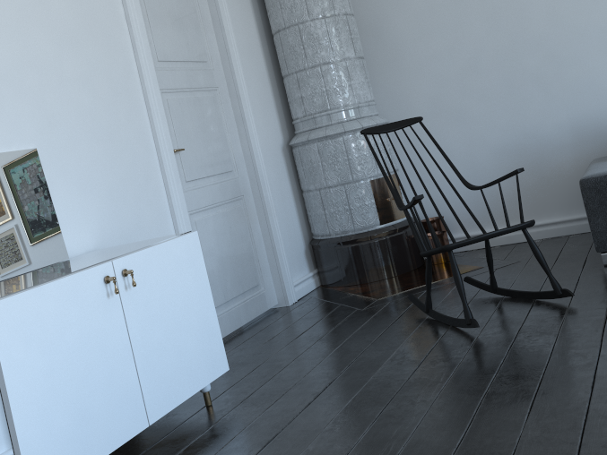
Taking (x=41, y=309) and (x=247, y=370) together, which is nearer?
(x=41, y=309)

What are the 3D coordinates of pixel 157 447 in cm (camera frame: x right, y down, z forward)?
(-55, 82, 306)

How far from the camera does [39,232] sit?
327 cm

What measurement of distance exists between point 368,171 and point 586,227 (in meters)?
1.49

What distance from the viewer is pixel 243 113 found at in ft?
16.8

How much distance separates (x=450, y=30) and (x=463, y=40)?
0.39 ft

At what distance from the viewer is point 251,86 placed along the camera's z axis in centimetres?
532

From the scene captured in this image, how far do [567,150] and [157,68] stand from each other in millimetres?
2804

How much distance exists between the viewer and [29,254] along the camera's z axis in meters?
3.19

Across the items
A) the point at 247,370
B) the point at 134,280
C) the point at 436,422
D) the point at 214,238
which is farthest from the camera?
the point at 214,238

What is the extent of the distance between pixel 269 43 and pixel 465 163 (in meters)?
1.66

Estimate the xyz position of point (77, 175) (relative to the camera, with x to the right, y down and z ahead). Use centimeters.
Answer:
(-105, -24, 359)

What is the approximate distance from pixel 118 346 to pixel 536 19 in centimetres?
379

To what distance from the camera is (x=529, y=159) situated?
18.1ft

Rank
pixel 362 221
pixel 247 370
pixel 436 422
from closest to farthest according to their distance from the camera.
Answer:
pixel 436 422, pixel 247 370, pixel 362 221

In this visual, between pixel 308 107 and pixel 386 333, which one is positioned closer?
pixel 386 333

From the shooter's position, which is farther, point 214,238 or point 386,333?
point 214,238

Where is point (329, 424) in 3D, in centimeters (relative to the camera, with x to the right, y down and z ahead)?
(9, 69, 290)

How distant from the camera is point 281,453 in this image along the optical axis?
2727mm

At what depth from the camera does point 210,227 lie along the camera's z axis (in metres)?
4.66

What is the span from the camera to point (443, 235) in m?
5.50

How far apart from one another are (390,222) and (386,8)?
158 cm

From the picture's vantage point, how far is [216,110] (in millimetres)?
4942
